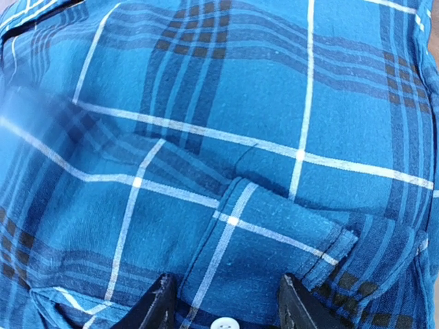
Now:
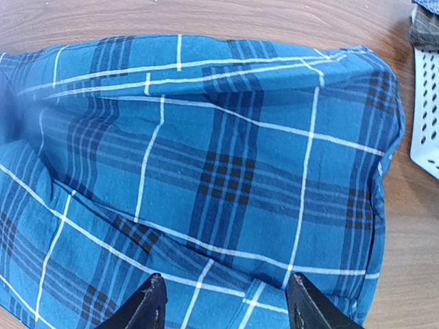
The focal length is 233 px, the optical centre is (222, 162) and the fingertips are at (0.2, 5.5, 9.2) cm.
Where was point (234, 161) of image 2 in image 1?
[206, 9]
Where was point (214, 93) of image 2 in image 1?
out of view
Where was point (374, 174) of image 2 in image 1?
[414, 33]
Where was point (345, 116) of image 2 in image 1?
out of view
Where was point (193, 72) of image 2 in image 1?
out of view
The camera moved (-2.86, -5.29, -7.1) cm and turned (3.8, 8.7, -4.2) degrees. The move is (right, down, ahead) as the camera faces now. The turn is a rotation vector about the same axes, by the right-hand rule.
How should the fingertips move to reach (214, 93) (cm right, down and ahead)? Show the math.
Match in image 1: out of view, so can't triangulate
Depth ≈ 17.5 cm
Right of the camera ≈ -0.7 cm
Down from the camera ≈ -5.4 cm
From the fingertips = (right, down, depth) - fingertips = (-0.7, -5.4, 17.5) - (0.2, 5.5, 9.2) = (-0.9, -10.9, 8.3) cm
Would the fingertips close on that exact spot? no
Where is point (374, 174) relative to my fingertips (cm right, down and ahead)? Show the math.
Match in image 1: (414, 33)
Lens distortion: too large to triangulate
Depth ≈ 16.9 cm
Right of the camera ≈ 12.8 cm
Down from the camera ≈ 1.0 cm
From the fingertips = (right, down, depth) - fingertips = (12.8, 1.0, 16.9) - (0.2, 5.5, 9.2) = (12.6, -4.5, 7.7) cm
Would the fingertips close on that exact spot? no
